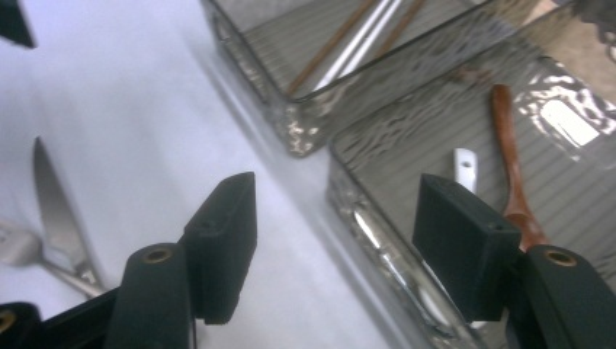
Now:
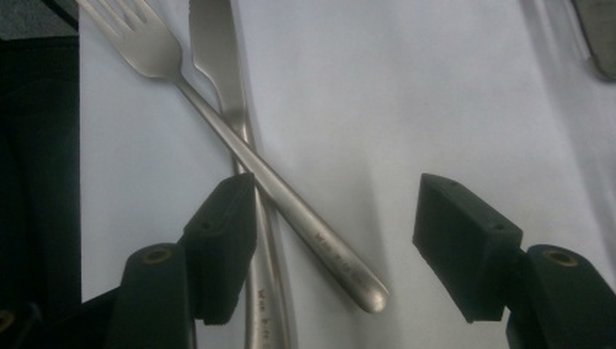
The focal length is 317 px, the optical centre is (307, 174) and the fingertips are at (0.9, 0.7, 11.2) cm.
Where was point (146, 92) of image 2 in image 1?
[20, 274]
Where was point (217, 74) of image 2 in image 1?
[66, 246]
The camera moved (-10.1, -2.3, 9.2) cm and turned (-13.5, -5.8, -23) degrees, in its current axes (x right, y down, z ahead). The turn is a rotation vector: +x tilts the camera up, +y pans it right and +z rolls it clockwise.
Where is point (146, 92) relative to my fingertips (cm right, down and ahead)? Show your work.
Same point in image 1: (20, 274)
Lens distortion: small
With the camera's turn undone = (20, 274) rotated by (13.5, 5.8, 23) degrees = (74, 91)
Parallax in x = 74 - 146 = -72 px
Pixels from centre = 74 - 307 = -233 px
Depth = (focal length · move right - pixels from centre · move ahead) / parallax = (317 · (-10.1) - (-233) · 9.2) / (-72) = (-3201.7 - (-2143.6)) / (-72) = -1058.1 / (-72) = 14.7 cm
Right of the camera = (x - centre x) · depth / focal length = (146 - 307) · 14.7 / 317 = -7.5 cm
Down from the camera = (y - centre y) · depth / focal length = (92 - 174) · 14.7 / 317 = -3.8 cm
Offset = (right, down, depth) - fingertips = (-7.5, -3.8, 14.7) - (0.9, 0.7, 11.2) = (-8.4, -4.5, 3.5) cm
Between the fingers? no
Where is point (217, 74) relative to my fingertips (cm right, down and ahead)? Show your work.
Same point in image 1: (66, 246)
Lens distortion: small
With the camera's turn undone = (66, 246) rotated by (13.5, 5.8, 23) degrees = (117, 83)
Parallax in x = 117 - 217 = -100 px
Pixels from centre = 117 - 307 = -190 px
Depth = (focal length · move right - pixels from centre · move ahead) / parallax = (317 · (-10.1) - (-190) · 9.2) / (-100) = (-3201.7 - (-1748)) / (-100) = -1453.7 / (-100) = 14.5 cm
Right of the camera = (x - centre x) · depth / focal length = (217 - 307) · 14.5 / 317 = -4.1 cm
Down from the camera = (y - centre y) · depth / focal length = (74 - 174) · 14.5 / 317 = -4.6 cm
Offset = (right, down, depth) - fingertips = (-4.1, -4.6, 14.5) - (0.9, 0.7, 11.2) = (-5.0, -5.3, 3.3) cm
Between the fingers? no
